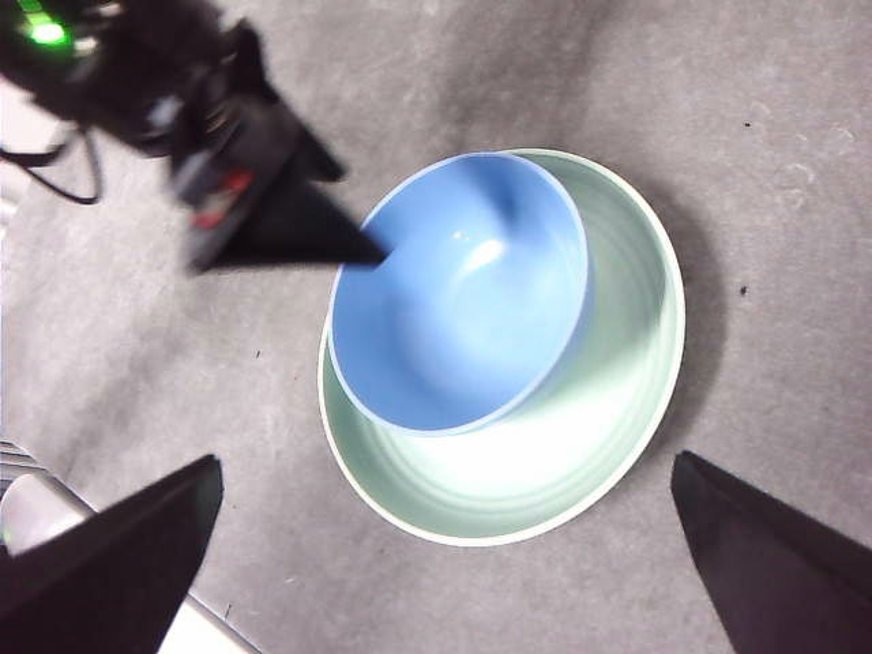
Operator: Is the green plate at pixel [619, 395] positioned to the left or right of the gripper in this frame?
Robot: Confirmed: right.
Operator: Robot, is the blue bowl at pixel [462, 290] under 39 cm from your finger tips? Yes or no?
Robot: Yes
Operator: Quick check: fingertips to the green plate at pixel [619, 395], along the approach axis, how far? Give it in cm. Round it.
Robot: 15 cm more.
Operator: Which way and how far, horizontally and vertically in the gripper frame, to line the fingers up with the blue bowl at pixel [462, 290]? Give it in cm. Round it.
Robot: It's 1 cm to the right and 3 cm down in the gripper's frame.
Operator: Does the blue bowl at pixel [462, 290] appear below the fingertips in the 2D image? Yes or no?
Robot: No.
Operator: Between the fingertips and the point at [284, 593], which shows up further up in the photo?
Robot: In the photo, the fingertips appear further up.
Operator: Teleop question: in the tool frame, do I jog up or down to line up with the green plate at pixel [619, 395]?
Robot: Go down.
